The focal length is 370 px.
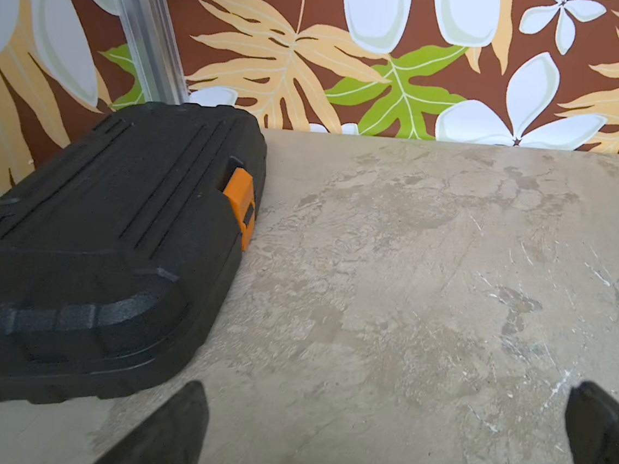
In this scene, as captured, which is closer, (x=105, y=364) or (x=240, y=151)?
(x=105, y=364)

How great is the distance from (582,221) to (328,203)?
25.0 cm

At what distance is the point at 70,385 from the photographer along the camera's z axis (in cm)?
22.6

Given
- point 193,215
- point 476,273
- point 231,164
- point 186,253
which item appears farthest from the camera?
point 231,164

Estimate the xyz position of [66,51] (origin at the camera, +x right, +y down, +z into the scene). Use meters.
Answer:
(-0.225, -0.164, 0.398)

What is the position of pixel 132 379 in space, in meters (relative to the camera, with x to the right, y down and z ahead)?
(-0.091, 0.073, 0.233)

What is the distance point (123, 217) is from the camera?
0.826 feet

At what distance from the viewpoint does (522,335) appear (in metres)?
0.233

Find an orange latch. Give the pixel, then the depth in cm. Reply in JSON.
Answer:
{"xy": [239, 190], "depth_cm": 29.1}

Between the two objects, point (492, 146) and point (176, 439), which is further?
point (492, 146)

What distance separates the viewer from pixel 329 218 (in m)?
0.347

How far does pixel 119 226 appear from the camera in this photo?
0.246m

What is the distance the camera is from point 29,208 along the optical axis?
0.873 feet

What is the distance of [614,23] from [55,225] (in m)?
0.554

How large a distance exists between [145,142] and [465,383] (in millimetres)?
290

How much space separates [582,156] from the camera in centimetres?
39.8

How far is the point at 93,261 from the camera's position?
226 millimetres

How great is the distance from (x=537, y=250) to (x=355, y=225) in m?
0.163
